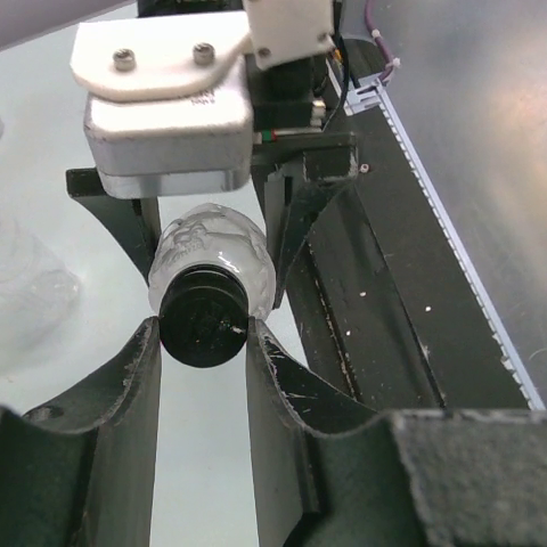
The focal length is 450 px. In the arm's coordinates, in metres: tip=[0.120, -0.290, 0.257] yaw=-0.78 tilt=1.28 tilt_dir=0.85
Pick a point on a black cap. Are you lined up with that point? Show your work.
Black cap: at (204, 310)
Going straight down, the gripper lands at: (273, 409)
Gap right in the image ≈ 0.001 m
Gap up in the image ≈ 0.005 m
Image right, in the arm's axes = (cos(yaw), sin(yaw)) = (cos(-0.78), sin(-0.78)) = (0.711, -0.703)
Image up, in the arm's axes = (-sin(yaw), cos(yaw)) = (0.703, 0.711)
Move = gap right × image right + gap up × image up = 0.001 × (0.711, -0.703) + 0.005 × (0.703, 0.711) = (0.004, 0.003) m
New position = tip + move = (0.120, -0.290) + (0.004, 0.003) = (0.124, -0.287) m
Distance to move = √(0.004² + 0.003²) = 0.005 m
Lined up (within 0.02 m)? 0.005 < 0.02, so yes
